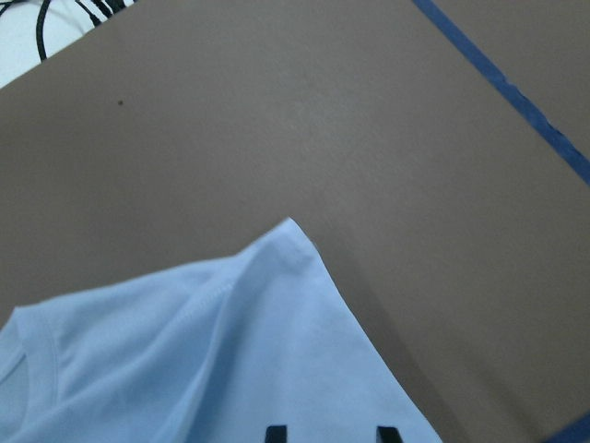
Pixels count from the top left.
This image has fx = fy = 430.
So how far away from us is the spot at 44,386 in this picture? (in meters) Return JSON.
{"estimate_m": 0.255}
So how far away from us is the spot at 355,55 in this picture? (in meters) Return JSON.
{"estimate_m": 0.288}
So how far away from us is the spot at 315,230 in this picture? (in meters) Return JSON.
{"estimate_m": 0.255}
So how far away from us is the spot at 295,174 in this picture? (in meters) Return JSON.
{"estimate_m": 0.269}
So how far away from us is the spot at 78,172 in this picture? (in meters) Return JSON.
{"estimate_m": 0.298}
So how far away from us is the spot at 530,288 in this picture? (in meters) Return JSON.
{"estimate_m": 0.225}
